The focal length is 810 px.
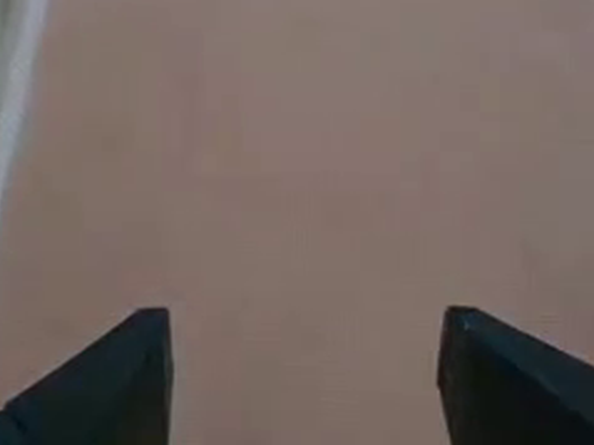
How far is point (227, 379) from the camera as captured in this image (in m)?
0.170

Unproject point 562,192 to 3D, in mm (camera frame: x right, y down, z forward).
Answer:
(60, -7, 190)

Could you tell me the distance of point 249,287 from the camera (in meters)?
0.178

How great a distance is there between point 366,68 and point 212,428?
0.309 feet

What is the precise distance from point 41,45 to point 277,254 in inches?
3.25

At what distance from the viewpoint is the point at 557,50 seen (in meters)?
0.205

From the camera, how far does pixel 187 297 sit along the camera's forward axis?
17.7cm

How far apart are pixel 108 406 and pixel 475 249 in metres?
0.124

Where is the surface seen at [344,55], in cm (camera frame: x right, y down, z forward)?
(1.1, -4.1, 20.2)

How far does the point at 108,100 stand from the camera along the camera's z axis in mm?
195

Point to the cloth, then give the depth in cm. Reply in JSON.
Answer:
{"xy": [401, 78], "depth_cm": 20.0}

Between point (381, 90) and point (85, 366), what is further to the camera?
point (381, 90)

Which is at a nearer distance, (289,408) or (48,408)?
(48,408)

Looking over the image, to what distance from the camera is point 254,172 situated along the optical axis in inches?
7.44

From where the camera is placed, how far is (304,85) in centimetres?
19.8

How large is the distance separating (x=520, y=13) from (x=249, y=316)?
0.104 metres

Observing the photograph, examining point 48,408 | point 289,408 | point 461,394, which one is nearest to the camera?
point 48,408

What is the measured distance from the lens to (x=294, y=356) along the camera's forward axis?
0.567 feet
